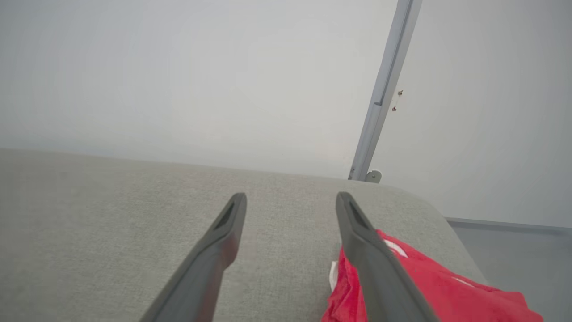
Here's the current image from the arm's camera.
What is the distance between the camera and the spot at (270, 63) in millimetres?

462 mm

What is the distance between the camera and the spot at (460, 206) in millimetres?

746 mm

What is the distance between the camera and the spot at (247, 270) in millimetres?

243 mm

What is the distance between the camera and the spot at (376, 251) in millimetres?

71 mm

